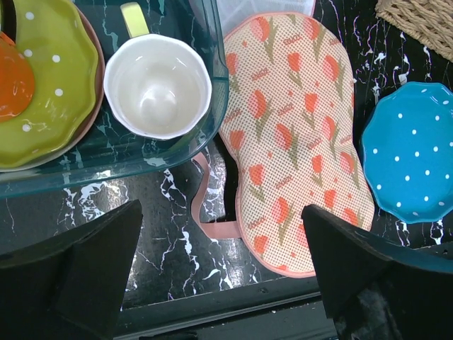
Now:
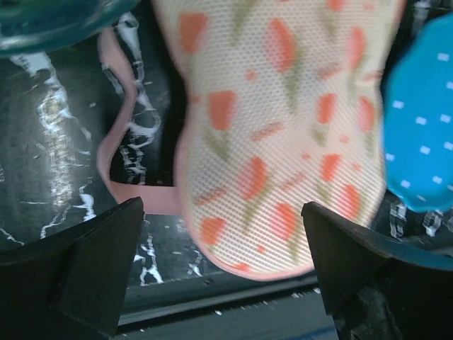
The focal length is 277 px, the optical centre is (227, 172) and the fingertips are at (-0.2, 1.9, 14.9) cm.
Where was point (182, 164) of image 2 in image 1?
[239, 206]
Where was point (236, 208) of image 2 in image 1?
[274, 229]
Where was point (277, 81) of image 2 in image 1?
[286, 154]
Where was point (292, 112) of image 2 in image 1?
[298, 169]
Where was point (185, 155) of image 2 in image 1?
[240, 201]
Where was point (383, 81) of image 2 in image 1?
[357, 140]
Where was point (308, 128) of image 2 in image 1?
[310, 176]
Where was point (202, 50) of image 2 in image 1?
[243, 146]
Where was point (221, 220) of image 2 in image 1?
[266, 237]
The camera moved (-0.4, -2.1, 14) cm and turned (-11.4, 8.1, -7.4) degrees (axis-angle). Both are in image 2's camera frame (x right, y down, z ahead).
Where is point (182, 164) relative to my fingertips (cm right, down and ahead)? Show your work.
Same point in image 1: (239, 206)
Lens distortion: small
Corrected for the turn = (239, 206) rotated by (11.4, -8.1, 7.4) degrees = (199, 149)
Shift in x = 199 - 182 = 17 px
Pixels from centre = 199 - 227 = -28 px
Depth = (focal length * move right - pixels from centre * move ahead) / shift = (277 * (-0.4) - (-28) * 14) / 17 = (-110.8 - (-392)) / 17 = 281.2 / 17 = 16.5 cm
Right of the camera = (x - centre x) * depth / focal length = (182 - 227) * 16.5 / 277 = -2.7 cm
Down from the camera = (y - centre y) * depth / focal length = (164 - 172) * 16.5 / 277 = -0.5 cm
Offset = (right, down, depth) - fingertips = (-2.7, -0.5, 16.5) - (-0.2, 1.9, 14.9) = (-2.5, -2.4, 1.6) cm
Would closing now pinch that exact spot? no
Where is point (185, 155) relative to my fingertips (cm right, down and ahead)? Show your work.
Same point in image 1: (240, 201)
Lens distortion: small
Corrected for the turn = (240, 201) rotated by (11.4, -8.1, 7.4) degrees = (200, 145)
Shift in x = 200 - 185 = 15 px
Pixels from centre = 200 - 227 = -27 px
Depth = (focal length * move right - pixels from centre * move ahead) / shift = (277 * (-0.4) - (-27) * 14) / 15 = (-110.8 - (-378)) / 15 = 267.2 / 15 = 17.8 cm
Right of the camera = (x - centre x) * depth / focal length = (185 - 227) * 17.8 / 277 = -2.7 cm
Down from the camera = (y - centre y) * depth / focal length = (155 - 172) * 17.8 / 277 = -1.1 cm
Offset = (right, down, depth) - fingertips = (-2.7, -1.1, 17.8) - (-0.2, 1.9, 14.9) = (-2.5, -3.0, 2.9) cm
Would closing now pinch that exact spot? no
